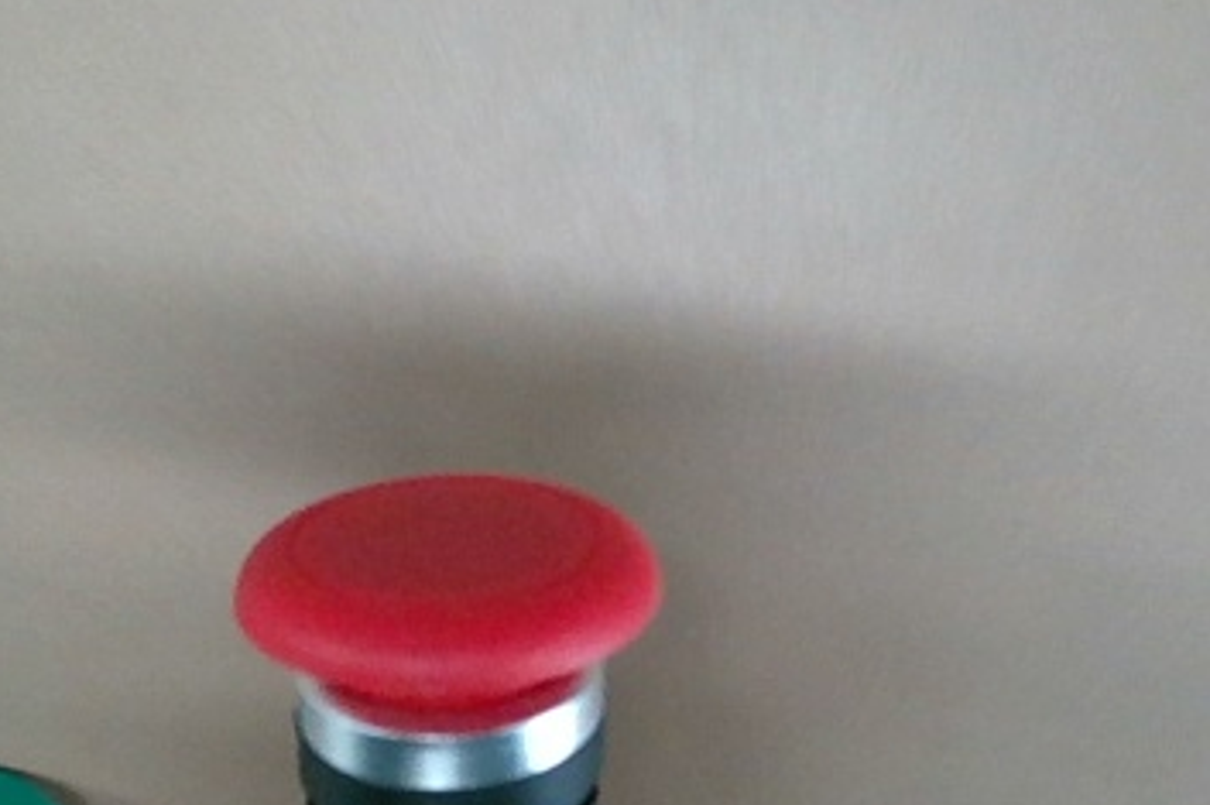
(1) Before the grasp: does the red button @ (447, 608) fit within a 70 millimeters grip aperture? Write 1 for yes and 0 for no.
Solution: 1
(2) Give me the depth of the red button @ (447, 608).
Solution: Depth: 4.7 inches.
